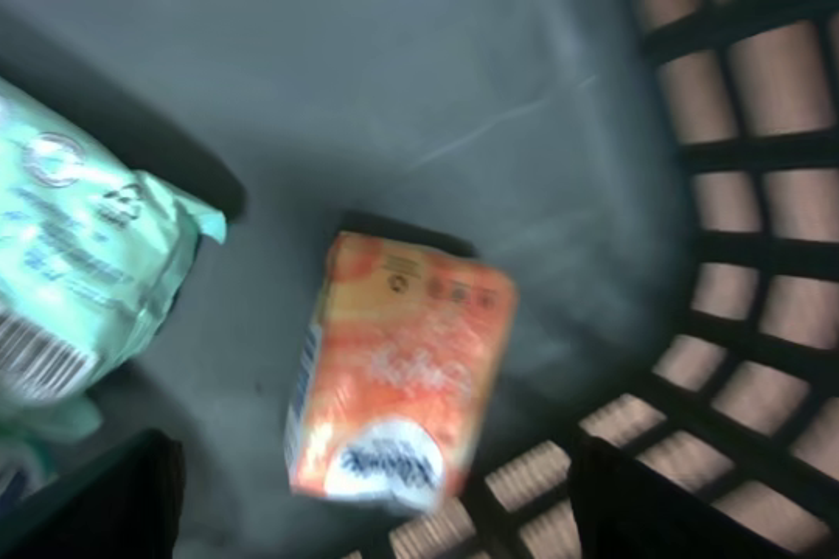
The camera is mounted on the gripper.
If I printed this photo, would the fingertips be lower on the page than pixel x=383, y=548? No.
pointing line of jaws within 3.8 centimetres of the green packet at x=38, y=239 No.
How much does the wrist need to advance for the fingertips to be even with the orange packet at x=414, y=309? About 50 millimetres, forward only.
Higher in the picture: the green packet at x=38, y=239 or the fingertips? In the picture, the green packet at x=38, y=239 appears higher than the fingertips.
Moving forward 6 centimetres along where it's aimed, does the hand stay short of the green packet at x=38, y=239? No.
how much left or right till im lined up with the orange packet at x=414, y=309 My estimate is 12 millimetres to the right.
